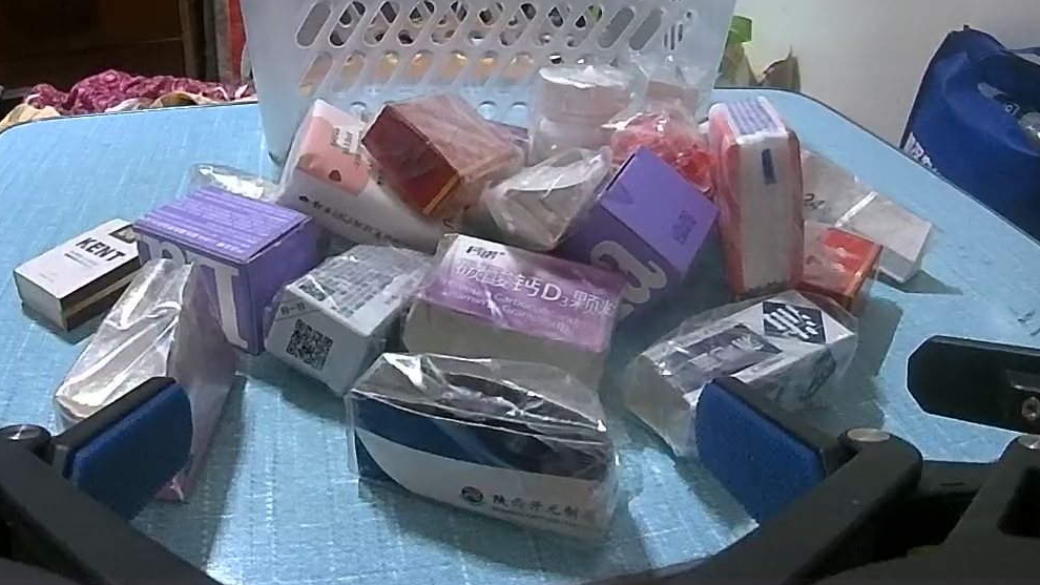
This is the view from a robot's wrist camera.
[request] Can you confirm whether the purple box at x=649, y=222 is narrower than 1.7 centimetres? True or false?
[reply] False
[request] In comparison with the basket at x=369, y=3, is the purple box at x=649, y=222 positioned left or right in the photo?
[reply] Right
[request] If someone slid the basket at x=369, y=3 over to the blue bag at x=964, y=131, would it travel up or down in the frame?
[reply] Down
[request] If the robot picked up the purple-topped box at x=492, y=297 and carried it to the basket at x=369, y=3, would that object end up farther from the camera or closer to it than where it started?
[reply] Farther
